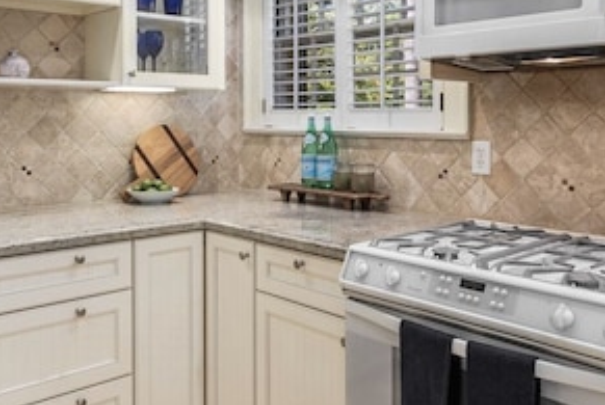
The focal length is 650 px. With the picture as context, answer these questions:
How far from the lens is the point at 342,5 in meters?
2.72

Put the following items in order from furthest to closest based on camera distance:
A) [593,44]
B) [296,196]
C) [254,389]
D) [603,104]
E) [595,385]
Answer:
[296,196], [254,389], [603,104], [593,44], [595,385]

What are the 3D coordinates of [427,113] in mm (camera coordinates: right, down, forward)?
(472, -347, 2461)

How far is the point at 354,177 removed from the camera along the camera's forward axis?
102 inches

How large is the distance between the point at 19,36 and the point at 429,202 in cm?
171

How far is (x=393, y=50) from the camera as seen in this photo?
256 cm

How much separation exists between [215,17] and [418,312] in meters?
1.68

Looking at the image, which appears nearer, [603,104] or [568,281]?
[568,281]

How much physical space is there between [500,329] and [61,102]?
1.99 m

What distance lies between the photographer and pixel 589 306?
130cm

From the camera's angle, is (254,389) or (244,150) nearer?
(254,389)

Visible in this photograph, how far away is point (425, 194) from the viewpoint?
96.2 inches

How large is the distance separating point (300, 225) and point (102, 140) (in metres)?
1.08

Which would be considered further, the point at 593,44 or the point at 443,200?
the point at 443,200

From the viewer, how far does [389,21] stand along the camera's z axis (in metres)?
2.55

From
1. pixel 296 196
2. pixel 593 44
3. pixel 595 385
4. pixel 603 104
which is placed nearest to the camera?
pixel 595 385

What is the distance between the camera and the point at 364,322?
1.73 m

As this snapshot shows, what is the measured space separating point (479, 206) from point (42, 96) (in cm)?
175

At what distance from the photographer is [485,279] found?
146cm

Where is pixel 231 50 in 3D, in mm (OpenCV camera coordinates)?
(-353, -760, 3155)

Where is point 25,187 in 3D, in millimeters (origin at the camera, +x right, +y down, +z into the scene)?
(-1101, -66, 2573)

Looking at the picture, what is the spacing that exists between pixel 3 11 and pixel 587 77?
211 centimetres

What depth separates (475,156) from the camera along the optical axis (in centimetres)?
226
